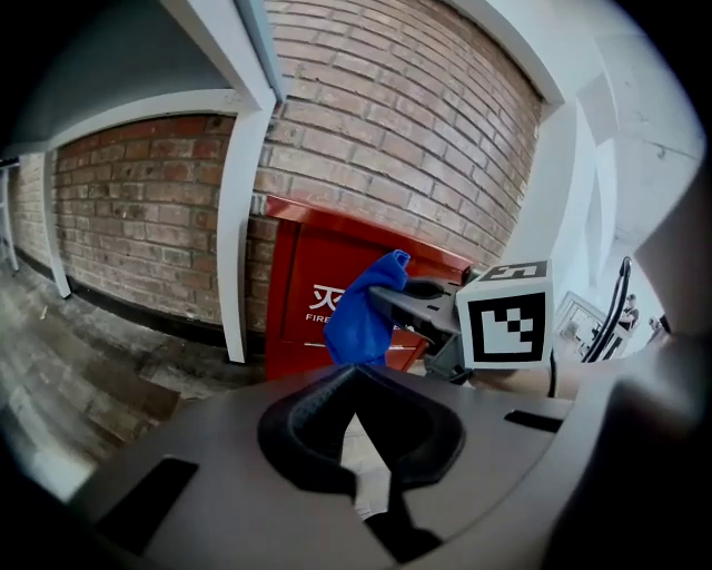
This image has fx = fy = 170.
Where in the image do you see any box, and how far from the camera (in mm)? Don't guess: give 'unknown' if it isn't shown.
(302, 300), 233 mm
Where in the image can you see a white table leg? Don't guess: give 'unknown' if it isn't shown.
(239, 222)
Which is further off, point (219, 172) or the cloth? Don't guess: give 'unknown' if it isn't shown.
Point (219, 172).
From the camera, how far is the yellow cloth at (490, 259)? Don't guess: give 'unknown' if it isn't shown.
unknown
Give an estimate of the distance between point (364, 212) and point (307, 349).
347 mm.
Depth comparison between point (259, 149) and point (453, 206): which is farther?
Point (453, 206).
